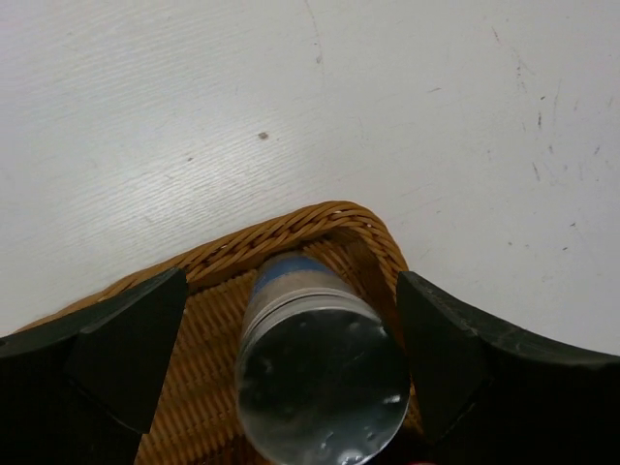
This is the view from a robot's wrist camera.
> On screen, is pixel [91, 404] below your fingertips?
yes
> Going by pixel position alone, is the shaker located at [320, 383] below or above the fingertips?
below
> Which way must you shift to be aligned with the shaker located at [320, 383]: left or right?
right
